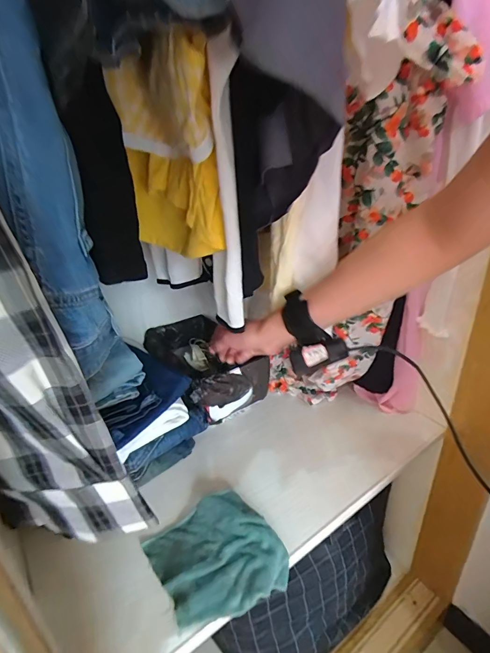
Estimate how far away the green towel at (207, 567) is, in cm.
48.4
